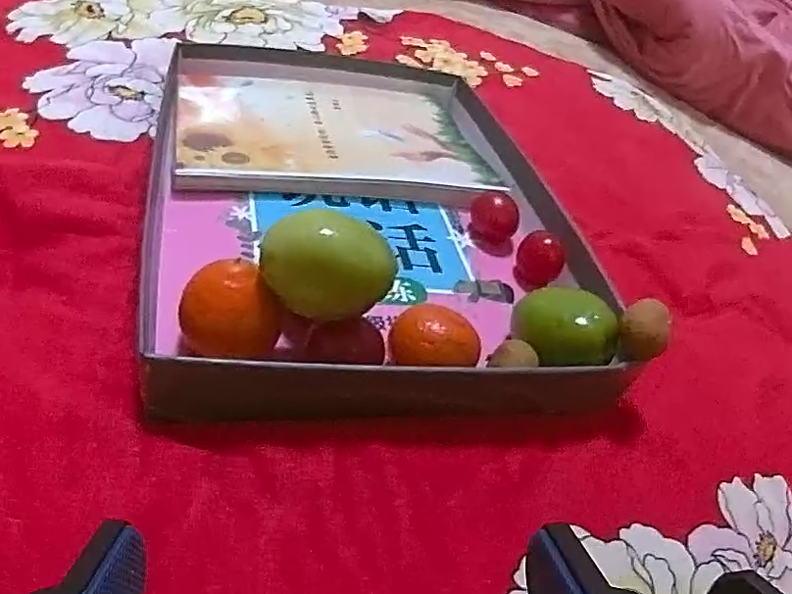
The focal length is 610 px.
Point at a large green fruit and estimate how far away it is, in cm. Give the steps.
Location: (329, 267)
Edge pixels: (290, 215), (365, 312)
Size in pixels = √((365 - 290)² + (312 - 215)²) = 123 px
Actual size ≈ 4.5 cm
Depth = focal length · actual size / size in pixels = 610 · 4.5 / 123 = 22.3 cm
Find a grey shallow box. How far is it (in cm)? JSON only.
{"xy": [187, 390], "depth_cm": 21.5}
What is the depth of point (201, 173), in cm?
30.7
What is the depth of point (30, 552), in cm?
17.7
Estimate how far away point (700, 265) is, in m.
0.38
